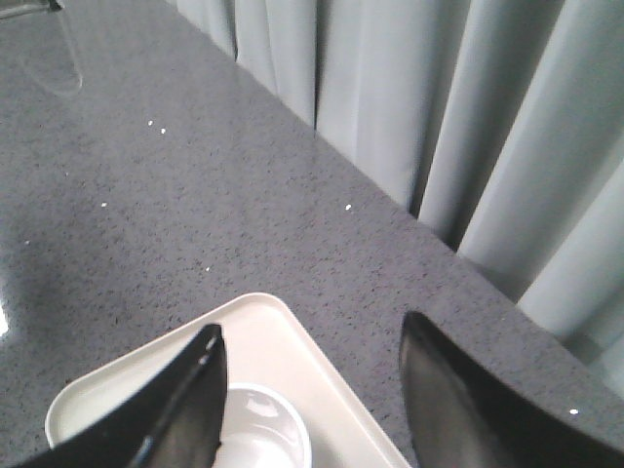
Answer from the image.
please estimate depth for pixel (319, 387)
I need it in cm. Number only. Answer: 42.1
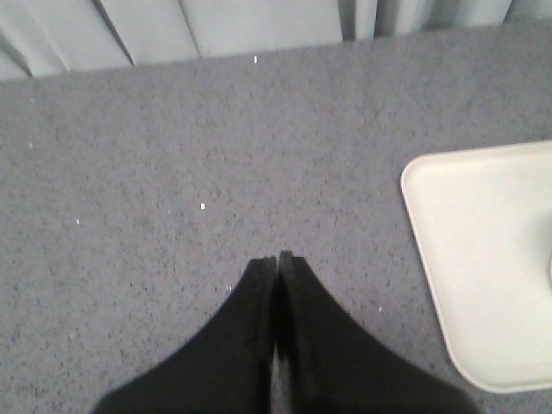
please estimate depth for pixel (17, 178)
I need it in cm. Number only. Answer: 48.5
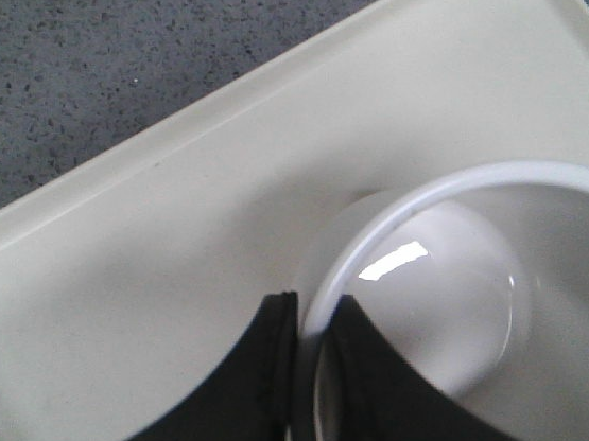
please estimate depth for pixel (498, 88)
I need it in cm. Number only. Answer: 23.4
